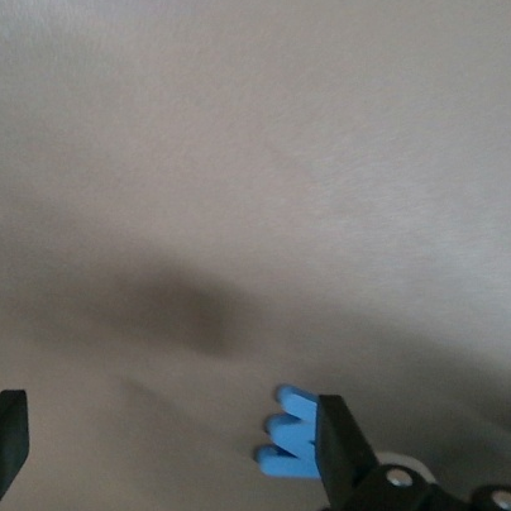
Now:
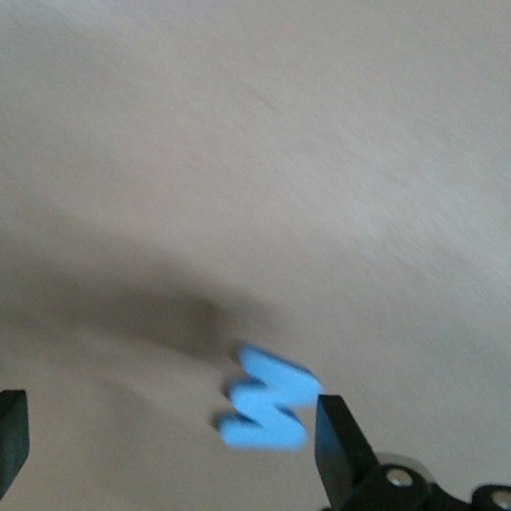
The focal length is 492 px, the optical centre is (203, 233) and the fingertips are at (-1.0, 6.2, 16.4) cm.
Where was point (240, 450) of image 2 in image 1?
[278, 478]
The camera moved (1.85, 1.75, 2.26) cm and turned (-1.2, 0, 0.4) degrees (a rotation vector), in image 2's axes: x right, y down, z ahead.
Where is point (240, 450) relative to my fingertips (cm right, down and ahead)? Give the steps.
Match in image 1: (278, 478)
Lens distortion: small
Without the rotation = (278, 478) rotated by (1.2, 0, -0.4) degrees = (279, 465)
Disparity in x = 279 - 240 = 39 px
Pixels from centre = 279 - 203 = 76 px
Depth = (focal length * move right - pixels from centre * move ahead) / disparity = (492 * 1.85 - 76 * 2.26) / 39 = (910.2 - 171.76) / 39 = 738.44 / 39 = 18.9 cm
Right of the camera = (x - centre x) * depth / focal length = (240 - 203) * 18.9 / 492 = 1.4 cm
Down from the camera = (y - centre y) * depth / focal length = (450 - 233) * 18.9 / 492 = 8.3 cm
Offset = (right, down, depth) - fingertips = (1.4, 8.3, 18.9) - (-1.0, 6.2, 16.4) = (2.4, 2.1, 2.5) cm
Would the fingertips close on that exact spot? no
